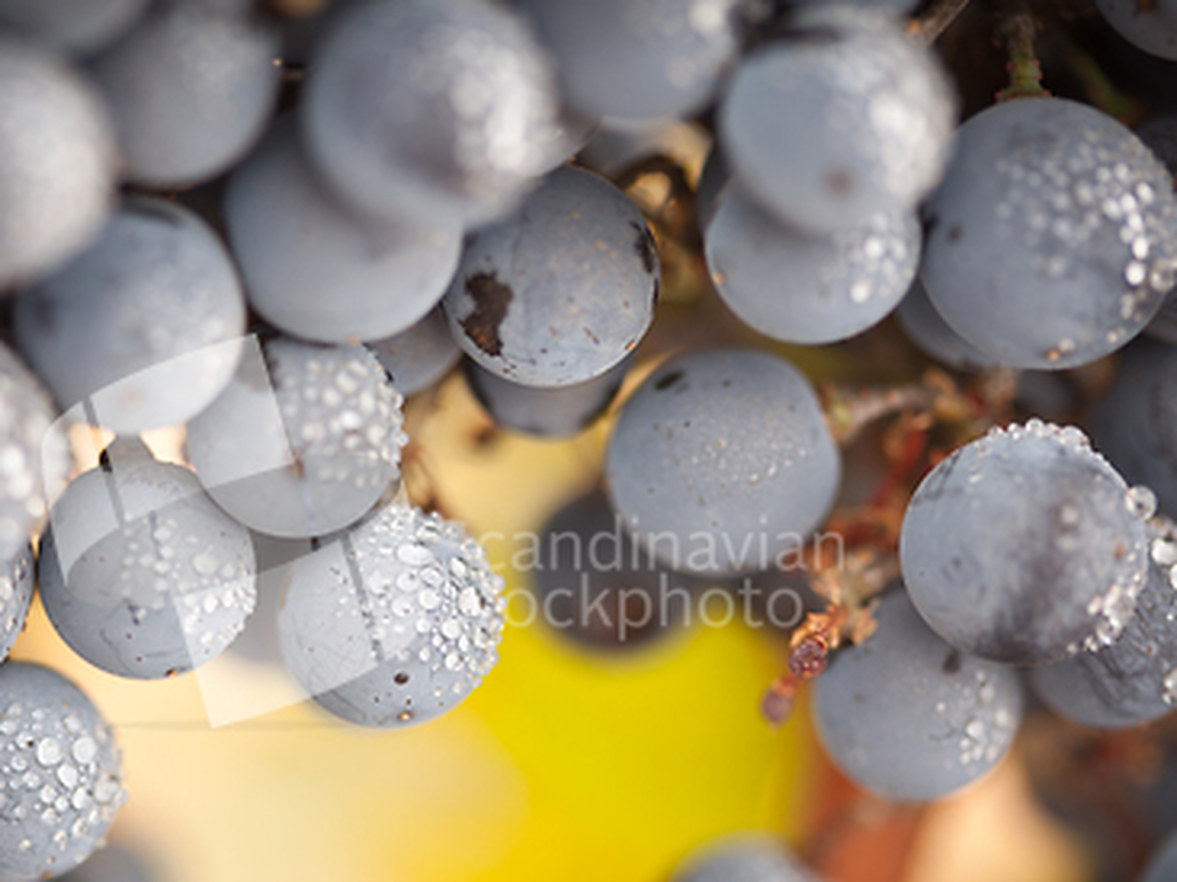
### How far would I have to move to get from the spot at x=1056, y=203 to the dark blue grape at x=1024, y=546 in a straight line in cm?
1.8

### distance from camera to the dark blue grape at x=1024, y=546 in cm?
8.8

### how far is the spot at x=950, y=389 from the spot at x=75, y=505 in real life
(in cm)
5.7

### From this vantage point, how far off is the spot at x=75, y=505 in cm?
8.8

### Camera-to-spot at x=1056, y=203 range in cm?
8.5

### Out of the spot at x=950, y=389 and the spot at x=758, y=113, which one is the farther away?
spot at x=950, y=389

